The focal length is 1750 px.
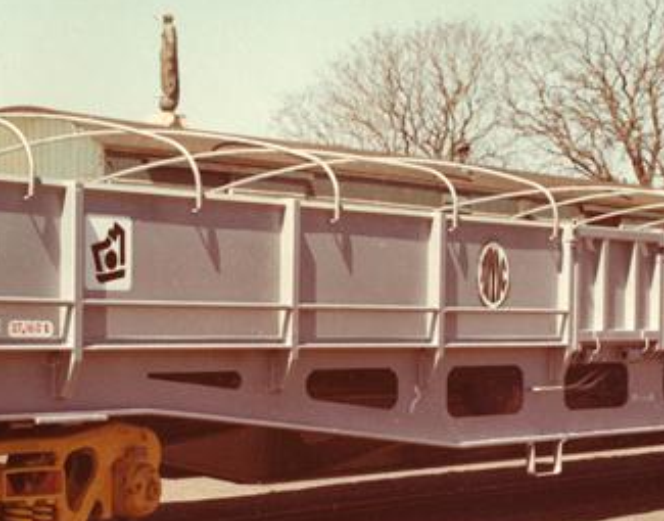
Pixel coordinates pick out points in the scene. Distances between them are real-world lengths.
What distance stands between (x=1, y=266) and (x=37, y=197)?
0.45 m

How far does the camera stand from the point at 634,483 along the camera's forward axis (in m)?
15.6

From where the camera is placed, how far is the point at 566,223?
12.8 m

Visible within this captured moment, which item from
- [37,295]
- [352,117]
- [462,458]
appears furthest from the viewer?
[352,117]

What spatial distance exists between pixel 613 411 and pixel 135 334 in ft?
16.3

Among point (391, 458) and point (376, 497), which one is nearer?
point (391, 458)

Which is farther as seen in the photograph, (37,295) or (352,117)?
(352,117)

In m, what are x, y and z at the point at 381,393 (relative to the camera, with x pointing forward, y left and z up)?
(12.43, -0.35, -0.94)

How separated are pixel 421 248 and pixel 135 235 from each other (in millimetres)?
2619

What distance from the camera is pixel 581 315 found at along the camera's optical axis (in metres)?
13.0

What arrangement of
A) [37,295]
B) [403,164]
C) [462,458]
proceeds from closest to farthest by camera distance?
[37,295] → [403,164] → [462,458]

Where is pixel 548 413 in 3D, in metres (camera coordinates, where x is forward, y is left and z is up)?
(12.74, -1.57, -1.11)

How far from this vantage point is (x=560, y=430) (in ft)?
42.0

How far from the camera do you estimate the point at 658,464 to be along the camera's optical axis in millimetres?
17566

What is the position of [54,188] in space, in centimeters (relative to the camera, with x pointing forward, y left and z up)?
(929, 147, 38)

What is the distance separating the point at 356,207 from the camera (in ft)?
36.8

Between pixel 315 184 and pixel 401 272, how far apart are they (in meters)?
6.74

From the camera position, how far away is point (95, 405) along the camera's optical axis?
952 centimetres

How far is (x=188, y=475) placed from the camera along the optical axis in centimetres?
1083

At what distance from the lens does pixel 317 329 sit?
10.9 metres

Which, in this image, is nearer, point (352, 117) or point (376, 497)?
point (376, 497)

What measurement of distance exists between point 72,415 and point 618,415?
5483 millimetres

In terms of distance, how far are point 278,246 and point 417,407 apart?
1.67m
